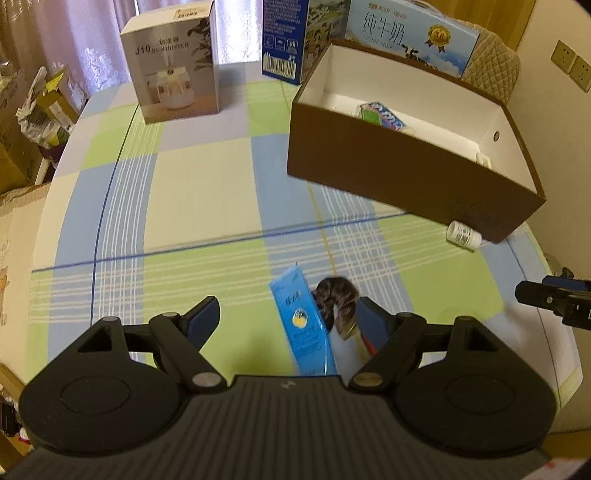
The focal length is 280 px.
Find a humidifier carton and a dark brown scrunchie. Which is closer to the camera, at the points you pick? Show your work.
Humidifier carton: at (173, 62), depth ≈ 32.3 cm
Dark brown scrunchie: at (338, 299), depth ≈ 25.3 cm
Depths: 25.3 < 32.3
Answer: dark brown scrunchie
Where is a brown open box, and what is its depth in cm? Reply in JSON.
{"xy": [388, 162], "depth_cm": 29.1}
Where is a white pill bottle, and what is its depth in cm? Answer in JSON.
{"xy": [463, 235], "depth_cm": 31.1}
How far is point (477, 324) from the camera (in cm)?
7.8
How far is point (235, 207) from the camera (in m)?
0.34
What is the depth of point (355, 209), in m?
0.35
